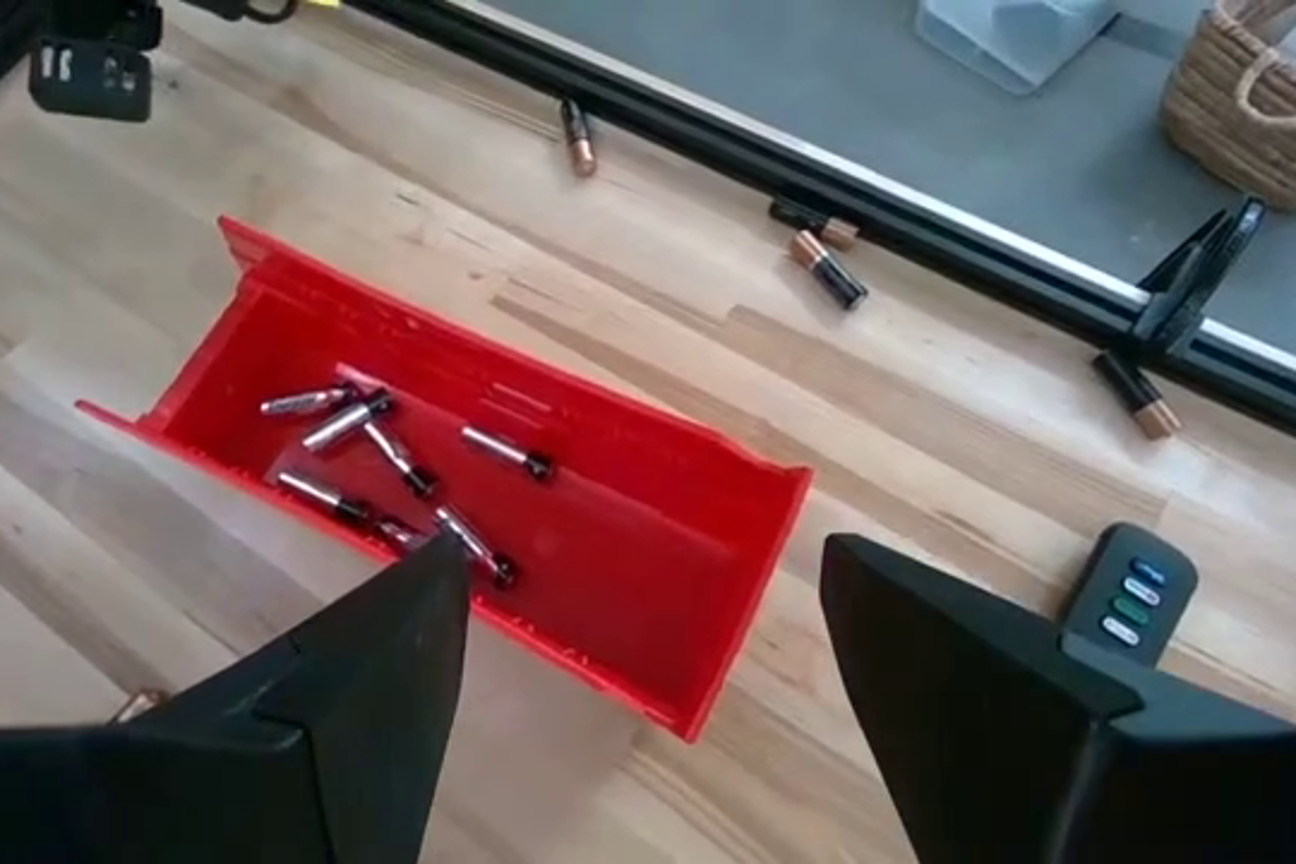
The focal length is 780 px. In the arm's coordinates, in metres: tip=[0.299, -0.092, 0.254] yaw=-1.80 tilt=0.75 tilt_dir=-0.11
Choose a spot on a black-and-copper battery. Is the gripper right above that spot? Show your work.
Black-and-copper battery: pixel (817, 260)
Where the gripper would land: (673, 692)
Error right in the image ≈ 0.086 m
Error up in the image ≈ 0.218 m
Image right, in the arm's axes = (cos(yaw), sin(yaw)) = (cos(-1.80), sin(-1.80)) = (-0.227, -0.974)
Image up, in the arm's axes = (-sin(yaw), cos(yaw)) = (0.974, -0.227)
Move = error right · image right + error up · image up = 0.086 · (-0.227, -0.974) + 0.218 · (0.974, -0.227) = (0.193, -0.133) m
New position = tip + move = (0.299, -0.092) + (0.193, -0.133) = (0.492, -0.225) m
Distance to move = √(0.193² + (-0.133)²) = 0.234 m
Lined up (within 0.02 m)? 0.234 ≥ 0.02, so no
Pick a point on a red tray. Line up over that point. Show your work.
Red tray: pixel (646, 538)
Where the gripper would land: (673, 692)
Error right in the image ≈ -0.010 m
Error up in the image ≈ 0.070 m
Image right, in the arm's axes = (cos(yaw), sin(yaw)) = (cos(-1.80), sin(-1.80)) = (-0.227, -0.974)
Image up, in the arm's axes = (-sin(yaw), cos(yaw)) = (0.974, -0.227)
Move = error right · image right + error up · image up = -0.010 · (-0.227, -0.974) + 0.070 · (0.974, -0.227) = (0.070, -0.006) m
New position = tip + move = (0.299, -0.092) + (0.070, -0.006) = (0.369, -0.098) m
Distance to move = √(0.070² + (-0.006)²) = 0.070 m
Lined up before the move (within 0.02 m)? 0.070 ≥ 0.02, so no
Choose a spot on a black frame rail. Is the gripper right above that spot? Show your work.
Black frame rail: pixel (1232, 373)
Where the gripper would land: (673, 692)
Error right in the image ≈ 0.269 m
Error up in the image ≈ 0.140 m
Image right, in the arm's axes = (cos(yaw), sin(yaw)) = (cos(-1.80), sin(-1.80)) = (-0.227, -0.974)
Image up, in the arm's axes = (-sin(yaw), cos(yaw)) = (0.974, -0.227)
Move = error right · image right + error up · image up = 0.269 · (-0.227, -0.974) + 0.140 · (0.974, -0.227) = (0.075, -0.294) m
New position = tip + move = (0.299, -0.092) + (0.075, -0.294) = (0.374, -0.386) m
Distance to move = √(0.075² + (-0.294)²) = 0.303 m
Lined up (within 0.02 m)? 0.303 ≥ 0.02, so no
